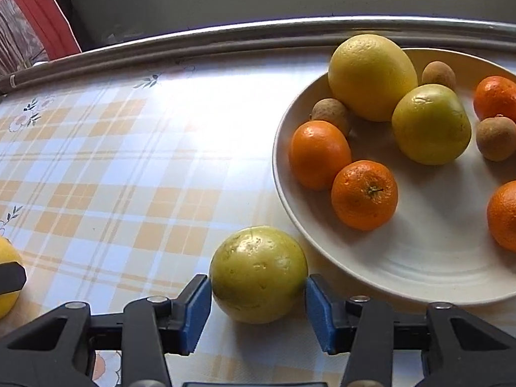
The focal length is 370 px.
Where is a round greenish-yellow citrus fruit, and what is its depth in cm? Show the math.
Position in the image: (258, 274)
Edge pixels: (247, 228), (271, 321)
Span in pixels = √((271 - 247)² + (321 - 228)²) = 96 px
Real span ≈ 4.4 cm
Distance from the camera = focal length × real span / span in pixels = 370 × 4.4 / 96 = 17.0 cm
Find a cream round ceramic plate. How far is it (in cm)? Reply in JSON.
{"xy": [432, 270], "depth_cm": 17.0}
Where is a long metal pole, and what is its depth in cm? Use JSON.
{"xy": [308, 33], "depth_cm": 31.3}
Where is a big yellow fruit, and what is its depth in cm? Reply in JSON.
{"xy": [371, 76], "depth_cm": 20.8}
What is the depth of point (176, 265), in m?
0.213
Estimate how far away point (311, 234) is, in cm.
17.6
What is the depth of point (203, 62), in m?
0.350
